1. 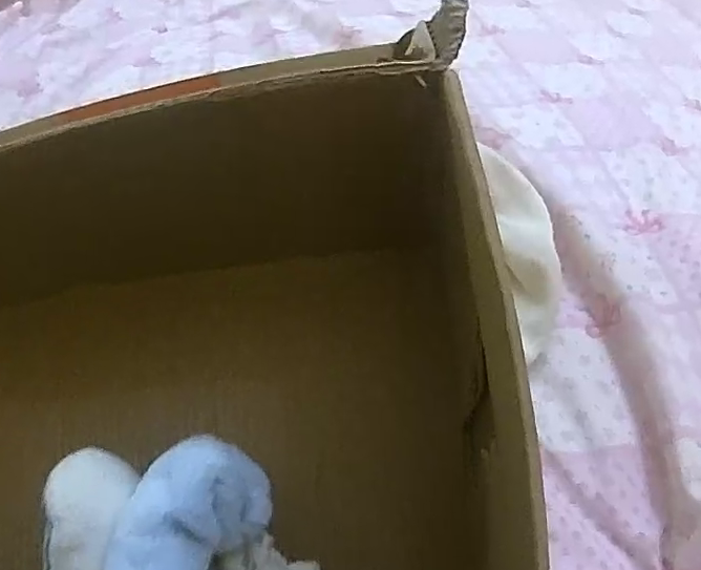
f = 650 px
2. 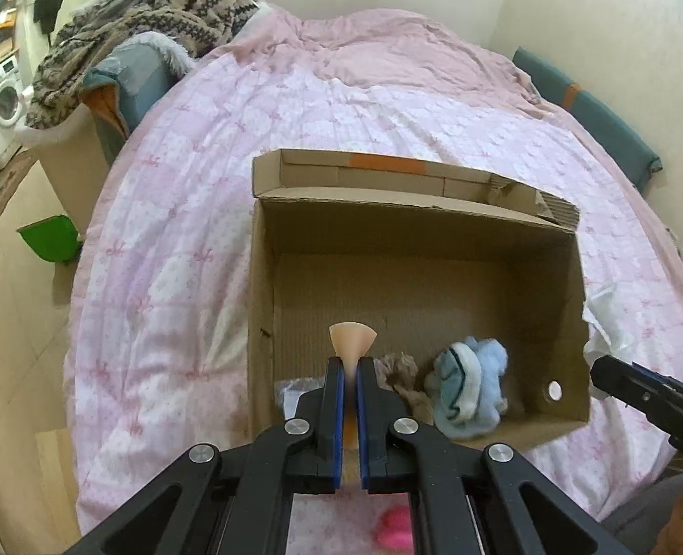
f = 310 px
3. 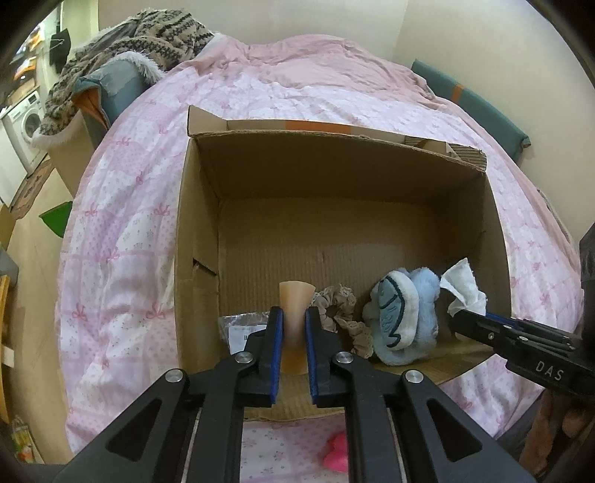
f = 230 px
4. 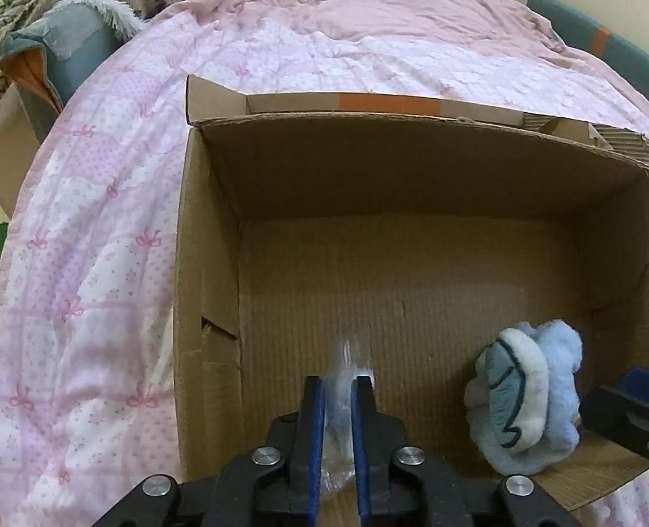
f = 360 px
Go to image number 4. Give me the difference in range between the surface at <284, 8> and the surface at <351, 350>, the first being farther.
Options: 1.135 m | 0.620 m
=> 0.620 m
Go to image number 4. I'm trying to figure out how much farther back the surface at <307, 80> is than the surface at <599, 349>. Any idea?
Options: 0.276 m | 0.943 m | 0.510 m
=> 0.276 m
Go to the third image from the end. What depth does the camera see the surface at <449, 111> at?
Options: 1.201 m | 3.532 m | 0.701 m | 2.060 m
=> 0.701 m
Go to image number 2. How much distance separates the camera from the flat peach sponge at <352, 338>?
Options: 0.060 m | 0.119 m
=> 0.119 m
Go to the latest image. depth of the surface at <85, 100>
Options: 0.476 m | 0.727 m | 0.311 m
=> 0.311 m
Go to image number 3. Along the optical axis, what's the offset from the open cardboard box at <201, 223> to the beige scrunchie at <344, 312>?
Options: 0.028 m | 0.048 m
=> 0.048 m
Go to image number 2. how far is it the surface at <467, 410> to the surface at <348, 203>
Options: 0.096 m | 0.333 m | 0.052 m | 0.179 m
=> 0.179 m
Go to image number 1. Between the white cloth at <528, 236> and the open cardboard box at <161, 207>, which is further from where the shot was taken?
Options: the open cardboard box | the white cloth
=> the white cloth
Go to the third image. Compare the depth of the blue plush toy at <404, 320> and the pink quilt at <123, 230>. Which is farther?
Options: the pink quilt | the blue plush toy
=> the pink quilt
